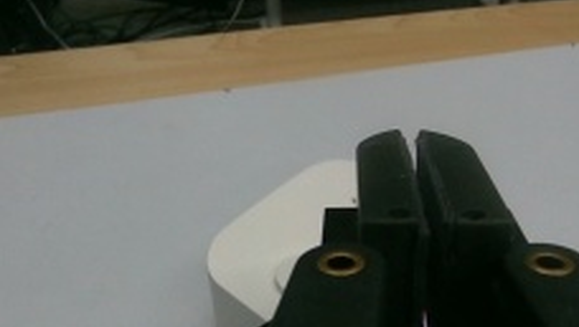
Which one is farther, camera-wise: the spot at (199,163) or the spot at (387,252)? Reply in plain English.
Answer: The spot at (199,163), by depth.
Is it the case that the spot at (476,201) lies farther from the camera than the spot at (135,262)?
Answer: no
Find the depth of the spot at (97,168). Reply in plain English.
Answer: The spot at (97,168) sits about 24.9 cm away.
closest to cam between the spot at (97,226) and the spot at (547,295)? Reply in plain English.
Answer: That would be the spot at (547,295).
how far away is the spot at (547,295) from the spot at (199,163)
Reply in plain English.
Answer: Roughly 19.7 cm.
